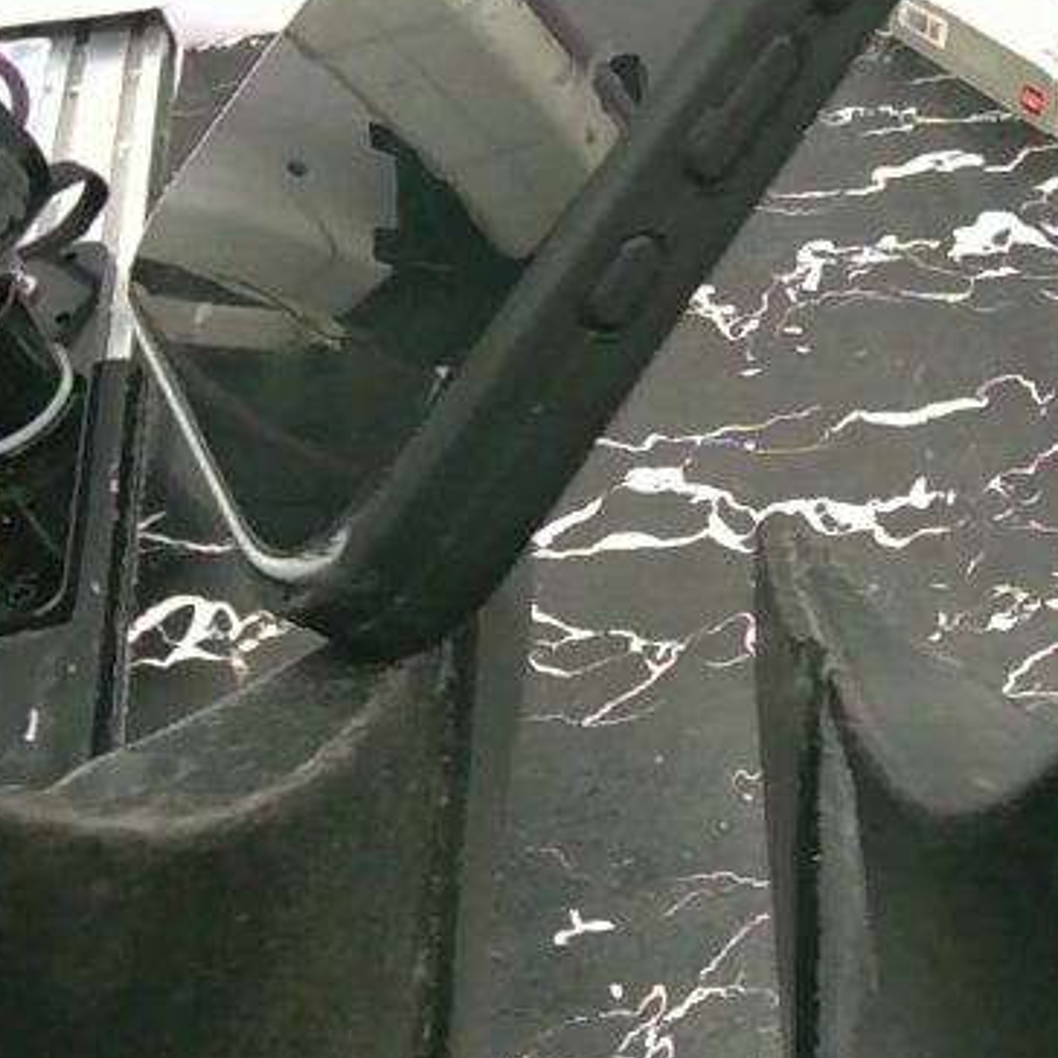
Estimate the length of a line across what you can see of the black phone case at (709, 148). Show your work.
Physical size ~ 1.0 cm
Endpoints: (647, 104), (765, 189)
Apparent size = sqrt((765 - 647)**2 + (189 - 104)**2) = 145 px
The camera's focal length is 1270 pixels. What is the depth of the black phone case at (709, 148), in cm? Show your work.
Depth = focal length * physical size / apparent size = 1270 * 1.0 / 145 = 8.8 cm
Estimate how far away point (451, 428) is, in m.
0.09
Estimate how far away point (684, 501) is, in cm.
44.9
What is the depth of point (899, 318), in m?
0.51
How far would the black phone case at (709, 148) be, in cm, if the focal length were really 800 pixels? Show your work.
Depth = focal length * physical size / apparent size = 800 * 1.0 / 145 = 5.5 cm
